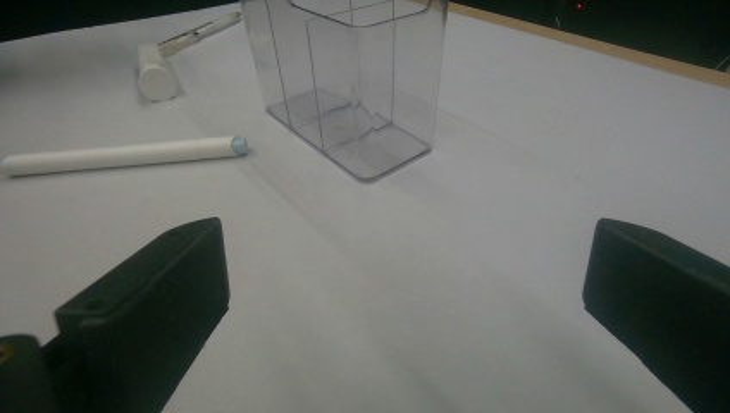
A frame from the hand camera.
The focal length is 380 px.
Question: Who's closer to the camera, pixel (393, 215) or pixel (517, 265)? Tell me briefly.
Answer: Pixel (517, 265), by the look of it.

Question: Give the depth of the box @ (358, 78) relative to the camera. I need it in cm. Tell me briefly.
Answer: 17.6cm.

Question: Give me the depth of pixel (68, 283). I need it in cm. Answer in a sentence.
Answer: The camera is 16.8cm from pixel (68, 283).

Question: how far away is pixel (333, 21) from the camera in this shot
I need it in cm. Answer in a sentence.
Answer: It's roughly 16.9cm from the lens.

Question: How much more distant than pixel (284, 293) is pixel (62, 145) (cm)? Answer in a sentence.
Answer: The gap is 9.3cm.

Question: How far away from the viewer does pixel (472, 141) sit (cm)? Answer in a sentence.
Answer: Its depth is about 25.2cm.

